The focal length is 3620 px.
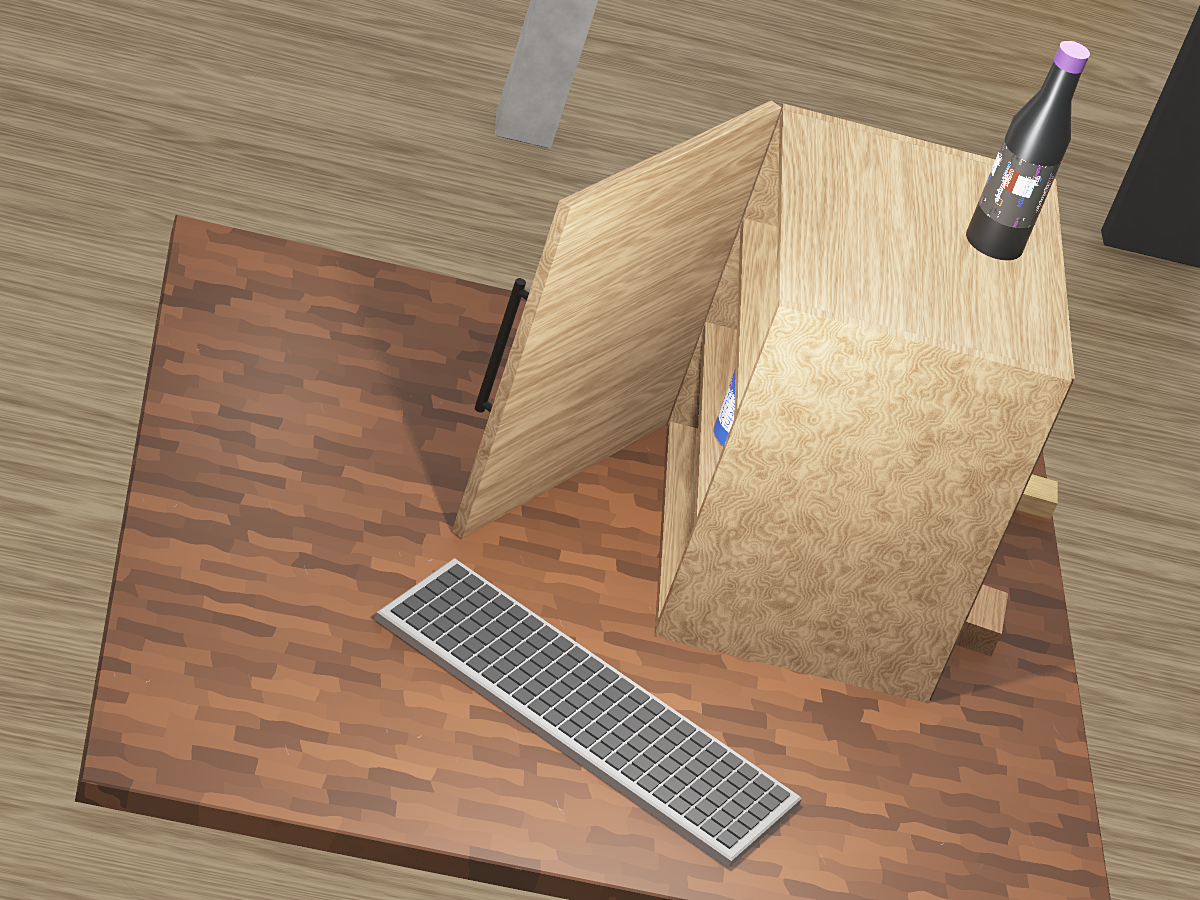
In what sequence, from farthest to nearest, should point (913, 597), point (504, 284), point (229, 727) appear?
point (504, 284) → point (913, 597) → point (229, 727)

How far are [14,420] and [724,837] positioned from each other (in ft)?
6.22

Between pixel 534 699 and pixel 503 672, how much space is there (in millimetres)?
42

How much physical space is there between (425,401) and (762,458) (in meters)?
0.49

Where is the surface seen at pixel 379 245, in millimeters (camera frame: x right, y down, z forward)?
(-340, -316, 5590)

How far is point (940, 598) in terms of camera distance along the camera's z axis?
3604 millimetres

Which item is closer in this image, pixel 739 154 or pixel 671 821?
pixel 671 821

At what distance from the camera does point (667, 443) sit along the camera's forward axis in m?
3.90

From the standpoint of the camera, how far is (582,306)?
3585 mm

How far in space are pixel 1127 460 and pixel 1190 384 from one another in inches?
11.19

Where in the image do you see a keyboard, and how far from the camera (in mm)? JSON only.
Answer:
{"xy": [590, 711], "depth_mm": 3512}

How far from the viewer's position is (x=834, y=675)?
12.048ft

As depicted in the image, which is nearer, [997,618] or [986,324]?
[986,324]

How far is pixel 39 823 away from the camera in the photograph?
14.585ft

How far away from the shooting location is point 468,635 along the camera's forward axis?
3550 mm

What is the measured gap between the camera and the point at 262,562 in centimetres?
357.7

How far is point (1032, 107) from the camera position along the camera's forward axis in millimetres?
3485

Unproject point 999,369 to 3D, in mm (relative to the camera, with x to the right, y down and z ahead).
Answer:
(378, -76, 3431)
